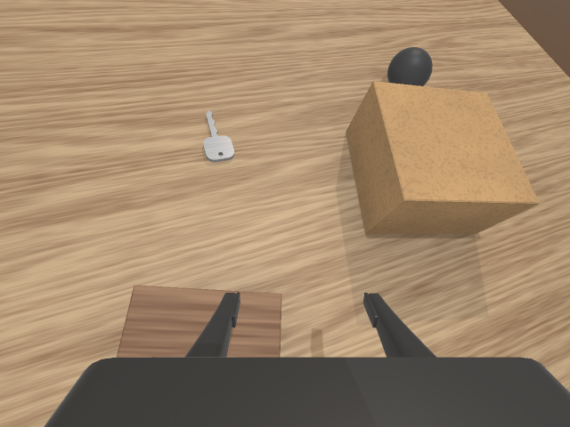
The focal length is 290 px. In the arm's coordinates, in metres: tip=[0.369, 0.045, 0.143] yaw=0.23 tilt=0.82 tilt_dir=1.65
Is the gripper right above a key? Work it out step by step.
Key: at (217, 144)
Where the gripper would land if lowered vertically: (274, 317)
Offset right in the image ≈ -0.050 m
Offset up in the image ≈ 0.135 m
Image right, in the arm's axes = (cos(yaw), sin(yaw)) = (cos(0.23), sin(0.23)) = (0.974, 0.228)
Image up, in the arm's axes = (-sin(yaw), cos(yaw)) = (-0.228, 0.974)
Move = offset right * image right + offset up * image up = -0.050 * (0.974, 0.228) + 0.135 * (-0.228, 0.974) = (-0.079, 0.120) m
Target = tip + move = (0.369, 0.045) + (-0.079, 0.120) = (0.290, 0.165) m
Length of the move = sqrt((-0.079)^2 + 0.120^2) = 0.144 m
Lined up (within 0.02 m)? 0.144 >= 0.02, so no
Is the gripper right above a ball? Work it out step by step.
Ball: at (411, 67)
Where the gripper would land if lowered vertically: (274, 317)
Offset right in the image ≈ 0.124 m
Offset up in the image ≈ 0.228 m
Image right, in the arm's axes = (cos(yaw), sin(yaw)) = (cos(0.23), sin(0.23)) = (0.974, 0.228)
Image up, in the arm's axes = (-sin(yaw), cos(yaw)) = (-0.228, 0.974)
Move = offset right * image right + offset up * image up = 0.124 * (0.974, 0.228) + 0.228 * (-0.228, 0.974) = (0.069, 0.250) m
Target = tip + move = (0.369, 0.045) + (0.069, 0.250) = (0.438, 0.295) m
Length of the move = sqrt(0.069^2 + 0.250^2) = 0.259 m
Lined up (within 0.02 m)? 0.259 >= 0.02, so no
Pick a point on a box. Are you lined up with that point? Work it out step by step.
Box: at (434, 162)
Where the gripper would land if lowered vertically: (274, 317)
Offset right in the image ≈ 0.101 m
Offset up in the image ≈ 0.097 m
Image right, in the arm's axes = (cos(yaw), sin(yaw)) = (cos(0.23), sin(0.23)) = (0.974, 0.228)
Image up, in the arm's axes = (-sin(yaw), cos(yaw)) = (-0.228, 0.974)
Move = offset right * image right + offset up * image up = 0.101 * (0.974, 0.228) + 0.097 * (-0.228, 0.974) = (0.076, 0.118) m
Target = tip + move = (0.369, 0.045) + (0.076, 0.118) = (0.445, 0.163) m
Length of the move = sqrt(0.076^2 + 0.118^2) = 0.140 m
Lined up (within 0.02 m)? 0.140 >= 0.02, so no
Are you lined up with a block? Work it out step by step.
Block: at (186, 317)
Where the gripper would land if lowered vertically: (274, 317)
Offset right in the image ≈ -0.051 m
Offset up in the image ≈ -0.004 m
Image right, in the arm's axes = (cos(yaw), sin(yaw)) = (cos(0.23), sin(0.23)) = (0.974, 0.228)
Image up, in the arm's axes = (-sin(yaw), cos(yaw)) = (-0.228, 0.974)
Move = offset right * image right + offset up * image up = -0.051 * (0.974, 0.228) + (-0.004) * (-0.228, 0.974) = (-0.049, -0.016) m
Target = tip + move = (0.369, 0.045) + (-0.049, -0.016) = (0.320, 0.029) m
Length of the move = sqrt((-0.049)^2 + (-0.016)^2) = 0.052 m
Lined up (within 0.02 m)? 0.052 >= 0.02, so no
